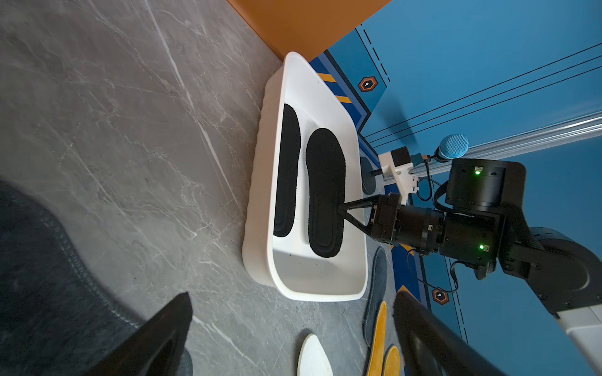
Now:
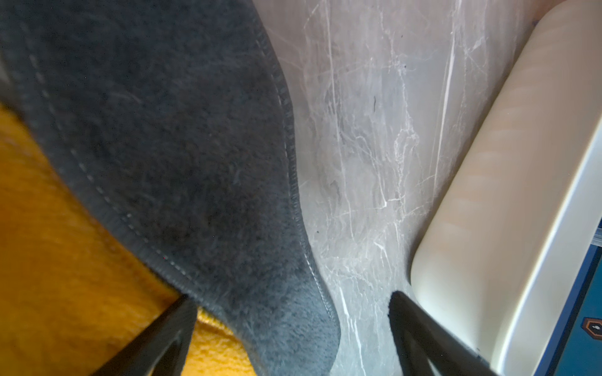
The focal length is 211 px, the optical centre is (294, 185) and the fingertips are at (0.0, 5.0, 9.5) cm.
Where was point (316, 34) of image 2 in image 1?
[71, 167]
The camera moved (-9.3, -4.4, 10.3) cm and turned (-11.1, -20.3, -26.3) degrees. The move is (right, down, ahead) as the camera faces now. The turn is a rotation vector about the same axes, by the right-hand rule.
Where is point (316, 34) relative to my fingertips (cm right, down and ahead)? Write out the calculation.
Same point in image 1: (71, 167)
Lens distortion: small
With the camera's turn undone = (71, 167) rotated by (11.1, 20.3, 26.3) degrees = (211, 68)
Disparity in x = 211 − 316 = -105 px
Pixels from centre = 211 − 294 = -83 px
Depth = (focal length × move right − pixels from centre × move ahead) / disparity = (211 × (-9.3) − (-83) × 10.3) / (-105) = (-1962.3 − (-854.9)) / (-105) = -1107.4 / (-105) = 10.5 cm
Right of the camera ≈ 1.1 cm
Down from the camera ≈ -7.0 cm
From the fingertips = (right, down, depth) − fingertips = (1.1, -7.0, 10.5) − (0.0, 5.0, 9.5) = (1.1, -12.0, 1.0) cm
Would the fingertips close on that exact spot? no
